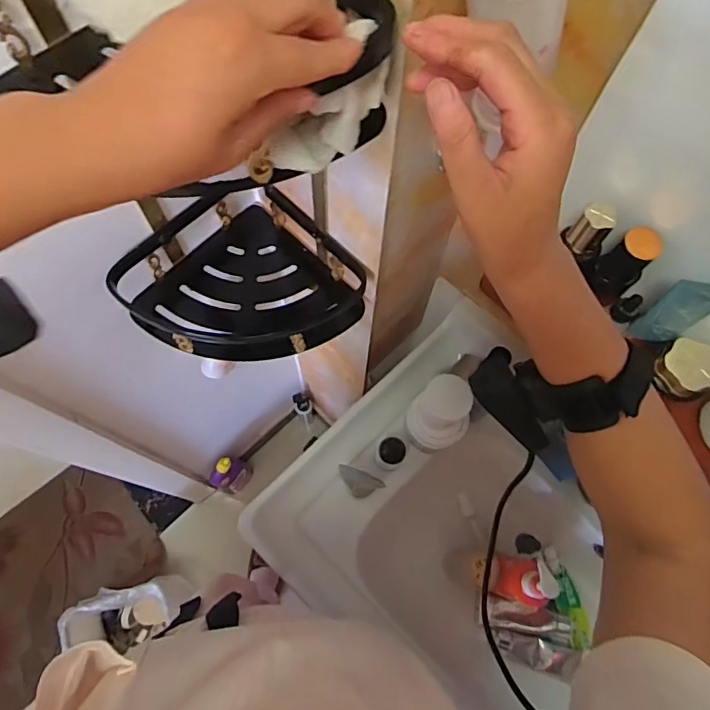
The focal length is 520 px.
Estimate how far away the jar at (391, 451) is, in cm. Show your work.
Edges: (390, 436), (390, 470)
True size ≈ 4.9 cm
Size in pixels = 470 − 436 = 34 px
Distance from the camera = focal length × true size ÷ size in pixels = 520 × 4.9 ÷ 34 = 74.9 cm
